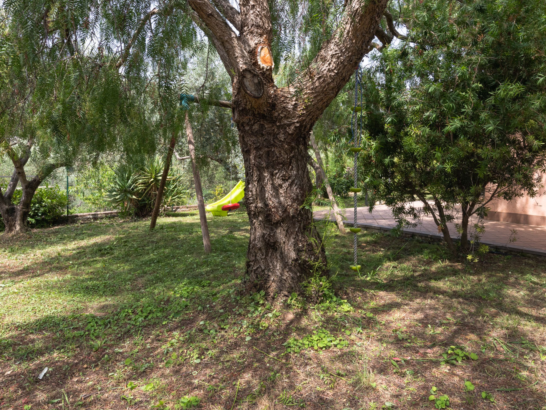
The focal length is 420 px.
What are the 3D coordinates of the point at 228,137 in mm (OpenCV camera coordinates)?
(-515, -815, 4980)

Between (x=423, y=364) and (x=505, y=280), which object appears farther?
(x=505, y=280)

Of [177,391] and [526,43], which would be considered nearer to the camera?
[177,391]

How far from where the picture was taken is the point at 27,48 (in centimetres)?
316

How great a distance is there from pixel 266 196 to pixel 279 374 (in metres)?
1.30

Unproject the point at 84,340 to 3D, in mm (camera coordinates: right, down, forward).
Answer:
(-1410, 997, 3398)

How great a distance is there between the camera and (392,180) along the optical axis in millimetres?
4579

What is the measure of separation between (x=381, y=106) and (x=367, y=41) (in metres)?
1.40

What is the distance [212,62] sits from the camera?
17.8ft

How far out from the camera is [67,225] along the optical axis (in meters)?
9.63

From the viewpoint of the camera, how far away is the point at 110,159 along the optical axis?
14.7 ft

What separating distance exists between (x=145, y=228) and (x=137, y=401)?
20.2ft

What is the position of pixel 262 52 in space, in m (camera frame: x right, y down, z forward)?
(-0.08, -1.17, 3.15)

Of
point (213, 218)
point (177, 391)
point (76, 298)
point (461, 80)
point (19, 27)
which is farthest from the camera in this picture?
point (213, 218)

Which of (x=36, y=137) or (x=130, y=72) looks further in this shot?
(x=36, y=137)

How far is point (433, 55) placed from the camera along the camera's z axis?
12.8 ft

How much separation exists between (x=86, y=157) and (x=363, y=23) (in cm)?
286

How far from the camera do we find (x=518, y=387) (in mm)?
2442

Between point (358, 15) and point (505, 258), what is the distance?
135 inches

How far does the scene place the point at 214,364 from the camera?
2.86m

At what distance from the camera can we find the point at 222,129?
16.3 ft

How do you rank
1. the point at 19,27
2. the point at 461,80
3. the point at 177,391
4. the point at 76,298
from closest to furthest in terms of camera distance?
the point at 177,391
the point at 19,27
the point at 461,80
the point at 76,298

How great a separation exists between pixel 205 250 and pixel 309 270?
2640 millimetres
